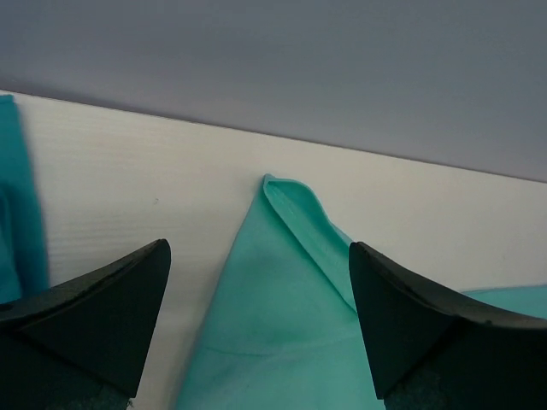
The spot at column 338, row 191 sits 265 mm from the camera.
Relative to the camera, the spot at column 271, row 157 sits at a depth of 244 mm.
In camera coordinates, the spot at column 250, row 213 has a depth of 227 mm.
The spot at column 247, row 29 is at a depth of 142 mm.
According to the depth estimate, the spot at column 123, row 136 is 202 mm from the camera.
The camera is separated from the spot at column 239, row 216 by 224 mm.
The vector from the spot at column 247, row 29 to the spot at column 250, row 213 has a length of 116 mm.
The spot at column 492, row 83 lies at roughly 192 mm from the camera.
